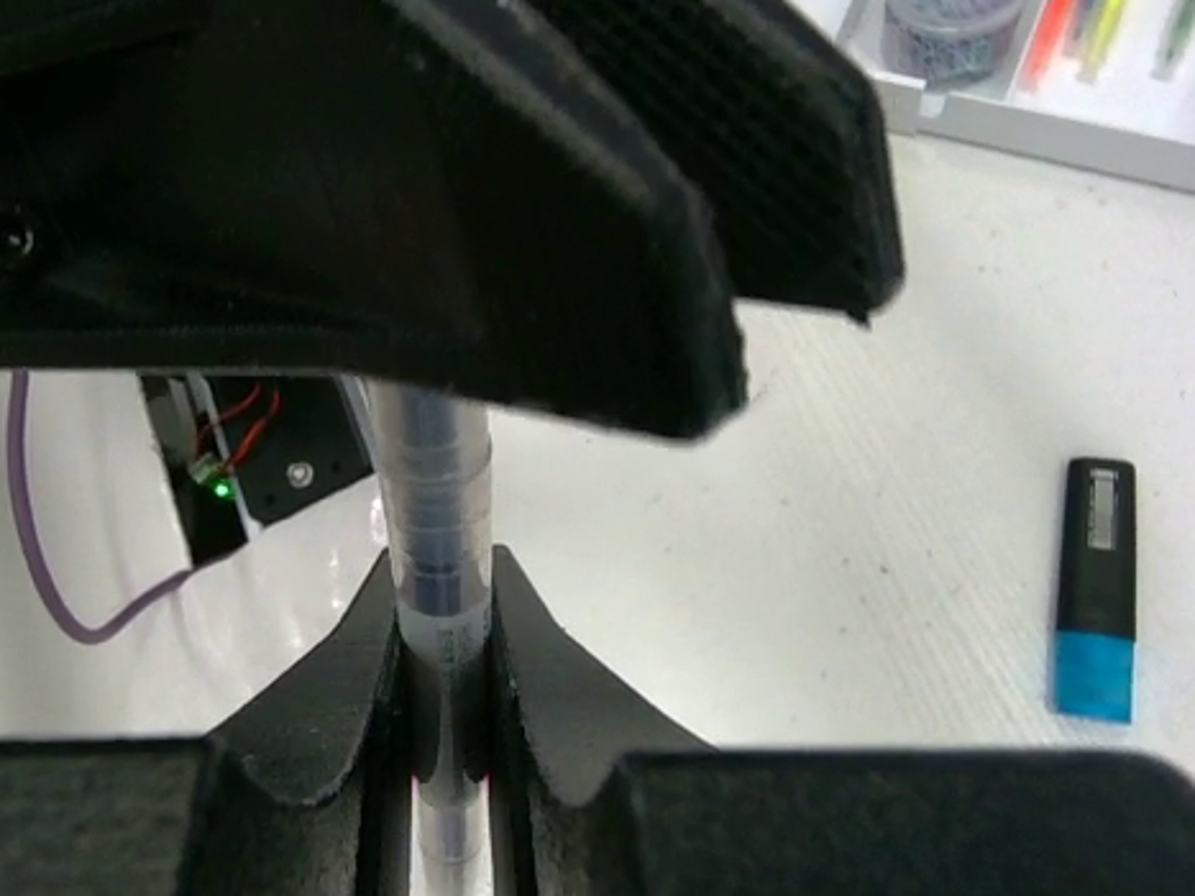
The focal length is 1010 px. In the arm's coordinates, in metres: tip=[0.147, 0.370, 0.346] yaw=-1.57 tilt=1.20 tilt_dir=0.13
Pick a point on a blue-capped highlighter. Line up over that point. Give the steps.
Blue-capped highlighter: pixel (1093, 666)
Going straight down, the gripper lands at: (453, 533)
Offset right in the image: about 0.156 m
Offset up in the image: about -0.006 m
Image right, in the arm's axes = (cos(yaw), sin(yaw)) = (cos(-1.57), sin(-1.57)) = (0.001, -1.000)
Image up, in the arm's axes = (-sin(yaw), cos(yaw)) = (1.000, 0.001)
Move = offset right * image right + offset up * image up = 0.156 * (0.001, -1.000) + (-0.006) * (1.000, 0.001) = (-0.006, -0.156) m
New position = tip + move = (0.147, 0.370) + (-0.006, -0.156) = (0.141, 0.214) m
Distance to move = sqrt((-0.006)^2 + (-0.156)^2) = 0.156 m
Lined up before moving (within 0.02 m)? 0.156 >= 0.02, so no
